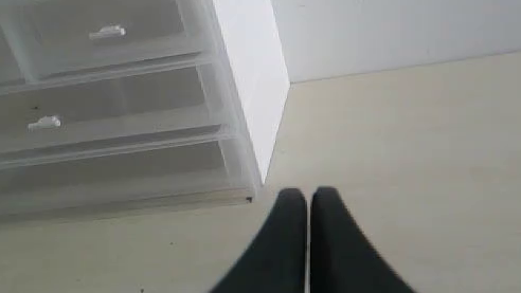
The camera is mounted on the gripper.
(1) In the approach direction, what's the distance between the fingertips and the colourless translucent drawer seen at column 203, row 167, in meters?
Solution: 0.336 metres
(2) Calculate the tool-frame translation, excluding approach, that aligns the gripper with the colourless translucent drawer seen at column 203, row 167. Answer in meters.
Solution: left by 0.098 metres, down by 0.174 metres
